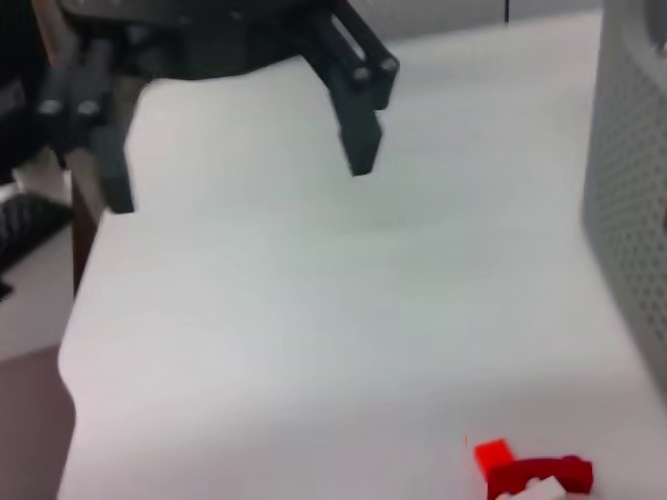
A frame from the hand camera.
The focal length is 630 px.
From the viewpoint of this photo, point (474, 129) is 565 millimeters away.
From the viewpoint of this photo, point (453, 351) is 382 millimeters away.
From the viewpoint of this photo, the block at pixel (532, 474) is 305 millimeters away.
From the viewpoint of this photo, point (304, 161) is 564 millimeters away.
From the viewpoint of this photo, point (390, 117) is 603 millimeters away.
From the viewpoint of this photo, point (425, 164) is 536 millimeters away.
